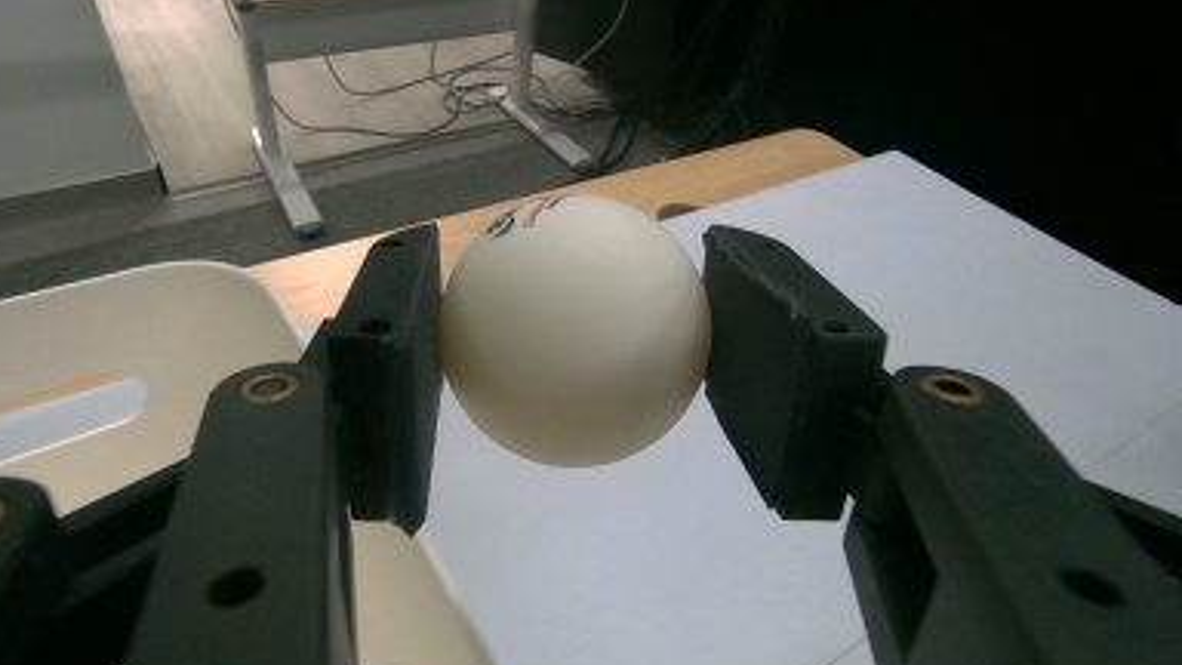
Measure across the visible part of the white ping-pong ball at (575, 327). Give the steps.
True size: about 4.3 cm
Edge pixels: (575, 198), (575, 466)
Size in pixels = 466 - 198 = 268 px
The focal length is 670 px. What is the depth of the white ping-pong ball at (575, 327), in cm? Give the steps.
Depth = focal length * true size / size in pixels = 670 * 4.3 / 268 = 10.8 cm
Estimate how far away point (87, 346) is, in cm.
22.0
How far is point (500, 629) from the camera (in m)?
0.284
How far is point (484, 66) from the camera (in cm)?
248.3
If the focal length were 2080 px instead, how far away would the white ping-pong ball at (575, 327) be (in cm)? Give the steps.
Depth = focal length * true size / size in pixels = 2080 * 4.3 / 268 = 33.4 cm
